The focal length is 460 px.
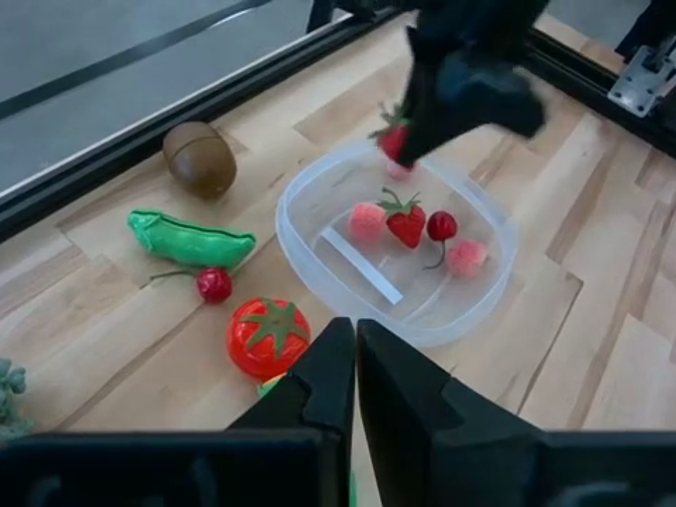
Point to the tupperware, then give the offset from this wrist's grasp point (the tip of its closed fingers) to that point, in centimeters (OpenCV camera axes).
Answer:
[402, 241], offset (4.8, -3.0, 27.3)

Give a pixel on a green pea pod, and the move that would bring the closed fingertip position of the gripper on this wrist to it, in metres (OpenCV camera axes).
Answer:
(193, 238), offset (-0.107, -0.031, 0.211)

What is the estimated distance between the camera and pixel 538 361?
0.365 meters

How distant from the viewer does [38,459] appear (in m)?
0.034

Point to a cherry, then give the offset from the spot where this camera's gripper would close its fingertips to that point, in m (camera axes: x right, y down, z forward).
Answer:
(216,286), offset (-0.090, 0.003, 0.205)

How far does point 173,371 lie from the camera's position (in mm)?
292

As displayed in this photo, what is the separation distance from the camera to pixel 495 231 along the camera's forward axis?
1.225ft

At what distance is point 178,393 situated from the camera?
0.934ft

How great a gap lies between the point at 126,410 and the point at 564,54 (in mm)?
672

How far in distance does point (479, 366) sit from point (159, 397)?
0.230 metres

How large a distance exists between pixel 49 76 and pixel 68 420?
1.691m

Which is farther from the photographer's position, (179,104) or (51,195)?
(179,104)

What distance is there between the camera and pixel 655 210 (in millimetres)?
514

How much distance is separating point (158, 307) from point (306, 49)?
33.6 centimetres

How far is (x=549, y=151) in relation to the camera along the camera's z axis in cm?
53.0

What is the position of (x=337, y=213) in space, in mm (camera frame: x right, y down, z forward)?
(-1, -35, 395)

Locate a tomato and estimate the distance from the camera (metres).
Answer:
(268, 338), 0.272 metres

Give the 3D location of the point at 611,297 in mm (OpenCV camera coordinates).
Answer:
(248, 40, 424)

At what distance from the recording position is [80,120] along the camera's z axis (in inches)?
57.21

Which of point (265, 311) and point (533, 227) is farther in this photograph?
point (533, 227)

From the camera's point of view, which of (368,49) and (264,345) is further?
(368,49)
